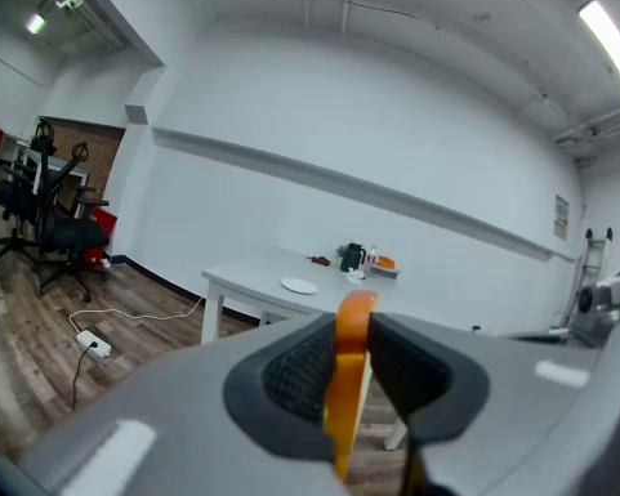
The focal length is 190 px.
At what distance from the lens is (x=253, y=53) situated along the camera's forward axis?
4.286ft

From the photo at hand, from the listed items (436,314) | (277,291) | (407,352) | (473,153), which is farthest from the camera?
(473,153)

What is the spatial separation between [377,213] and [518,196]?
1591mm

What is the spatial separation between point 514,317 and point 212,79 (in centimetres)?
412.3

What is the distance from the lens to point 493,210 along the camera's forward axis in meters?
1.293

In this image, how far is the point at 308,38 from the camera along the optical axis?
1252 mm

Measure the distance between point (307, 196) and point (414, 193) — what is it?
0.864 meters

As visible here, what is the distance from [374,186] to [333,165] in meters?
0.360

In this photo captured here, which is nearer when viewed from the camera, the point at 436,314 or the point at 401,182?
the point at 436,314

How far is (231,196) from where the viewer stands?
1.581 m

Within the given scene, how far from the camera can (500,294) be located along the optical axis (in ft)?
4.887

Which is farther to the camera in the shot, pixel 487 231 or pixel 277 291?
pixel 487 231

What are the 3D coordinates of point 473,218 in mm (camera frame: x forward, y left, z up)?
(1328, -1427, 220)

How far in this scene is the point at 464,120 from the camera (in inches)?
48.18

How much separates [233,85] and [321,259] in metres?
1.703

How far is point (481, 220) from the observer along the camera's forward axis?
1317 mm

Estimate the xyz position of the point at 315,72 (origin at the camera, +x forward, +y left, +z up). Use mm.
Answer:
(1296, 15, 1514)

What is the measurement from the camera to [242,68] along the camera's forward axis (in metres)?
1.331

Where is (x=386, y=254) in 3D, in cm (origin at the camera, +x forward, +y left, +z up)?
(153.3, -62.4, -6.5)

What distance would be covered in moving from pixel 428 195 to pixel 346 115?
948 millimetres

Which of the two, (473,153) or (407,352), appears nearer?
(407,352)

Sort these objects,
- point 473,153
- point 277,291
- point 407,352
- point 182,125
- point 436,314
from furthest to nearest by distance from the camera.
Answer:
point 182,125
point 473,153
point 436,314
point 277,291
point 407,352

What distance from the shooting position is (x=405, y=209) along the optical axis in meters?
1.484
